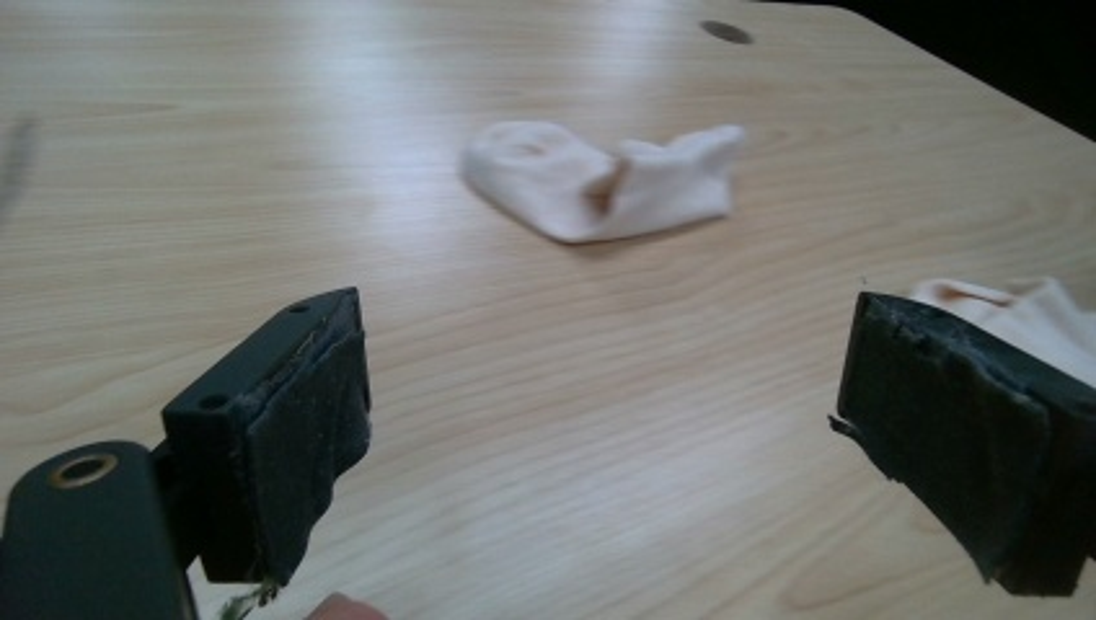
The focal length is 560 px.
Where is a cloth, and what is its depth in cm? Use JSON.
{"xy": [588, 195], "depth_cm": 25.3}
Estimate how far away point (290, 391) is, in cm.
6.9
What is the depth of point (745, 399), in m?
0.20
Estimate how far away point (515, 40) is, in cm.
38.3
